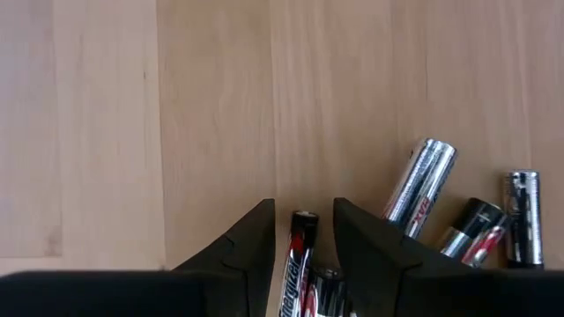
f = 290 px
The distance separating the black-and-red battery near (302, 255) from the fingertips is 0.7 inches.
